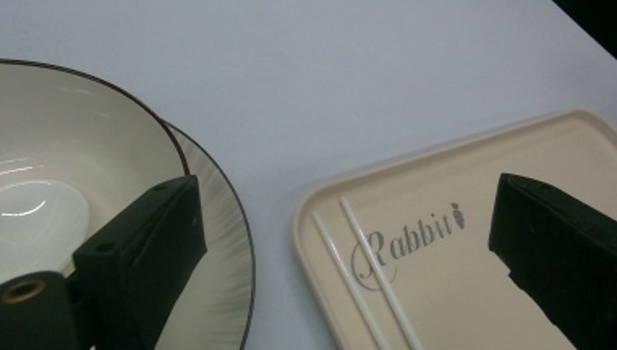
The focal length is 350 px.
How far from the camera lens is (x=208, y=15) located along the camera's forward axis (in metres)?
0.28

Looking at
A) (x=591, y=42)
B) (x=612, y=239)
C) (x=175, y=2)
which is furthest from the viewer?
(x=591, y=42)

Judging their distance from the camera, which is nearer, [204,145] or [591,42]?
[204,145]

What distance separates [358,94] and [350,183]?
9.4 cm

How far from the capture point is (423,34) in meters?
0.37

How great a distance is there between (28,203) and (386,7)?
35.9 centimetres

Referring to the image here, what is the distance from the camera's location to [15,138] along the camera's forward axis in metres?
0.15

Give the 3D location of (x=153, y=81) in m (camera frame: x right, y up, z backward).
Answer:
(-0.102, 0.061, -0.231)

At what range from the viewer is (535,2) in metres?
0.53

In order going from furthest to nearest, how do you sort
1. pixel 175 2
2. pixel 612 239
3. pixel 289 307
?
1. pixel 175 2
2. pixel 289 307
3. pixel 612 239

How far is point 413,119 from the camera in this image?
29.1 cm

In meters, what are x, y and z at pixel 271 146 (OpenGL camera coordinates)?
(-0.025, 0.019, -0.233)

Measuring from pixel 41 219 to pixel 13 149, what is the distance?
0.03 m

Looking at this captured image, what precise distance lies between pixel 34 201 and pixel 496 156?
31.7 cm

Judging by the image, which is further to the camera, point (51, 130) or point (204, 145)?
point (204, 145)

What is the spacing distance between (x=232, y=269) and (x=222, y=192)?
38mm

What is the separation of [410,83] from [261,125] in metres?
0.15

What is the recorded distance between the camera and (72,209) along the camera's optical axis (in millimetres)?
171

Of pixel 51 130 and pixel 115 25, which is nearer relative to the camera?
pixel 51 130

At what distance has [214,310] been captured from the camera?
0.16 m

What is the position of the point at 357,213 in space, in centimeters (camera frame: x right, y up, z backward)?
(3.1, -2.4, -22.2)

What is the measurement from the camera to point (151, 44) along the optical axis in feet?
0.81

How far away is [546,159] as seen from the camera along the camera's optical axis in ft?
1.03
